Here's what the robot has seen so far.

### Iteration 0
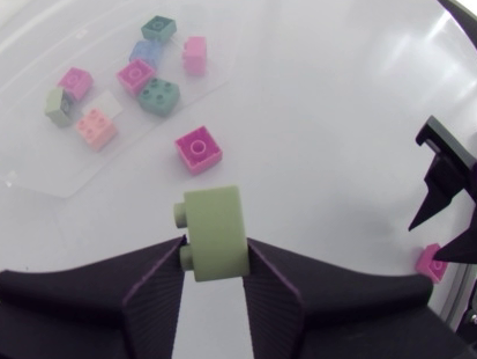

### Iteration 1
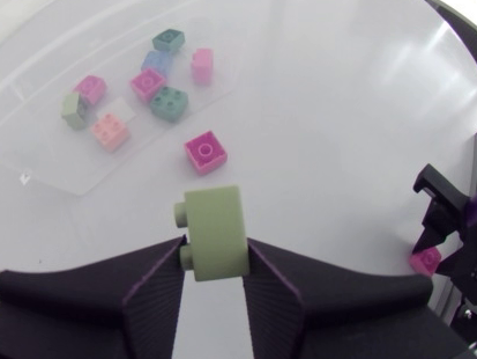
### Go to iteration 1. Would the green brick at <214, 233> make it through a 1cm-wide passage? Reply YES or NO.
NO.

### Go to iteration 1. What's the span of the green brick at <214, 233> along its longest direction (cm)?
3cm.

